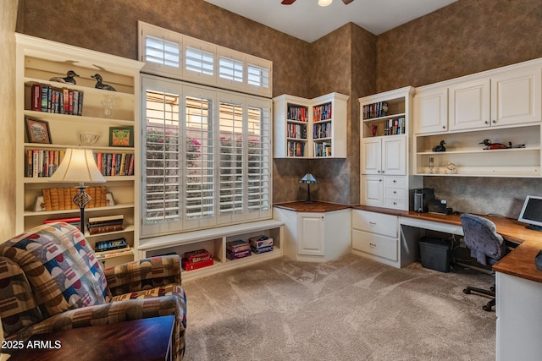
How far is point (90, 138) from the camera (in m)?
2.44
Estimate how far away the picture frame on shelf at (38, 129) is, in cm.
223.0
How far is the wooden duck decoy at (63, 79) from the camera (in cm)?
237.5
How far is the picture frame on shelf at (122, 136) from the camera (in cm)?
265.4
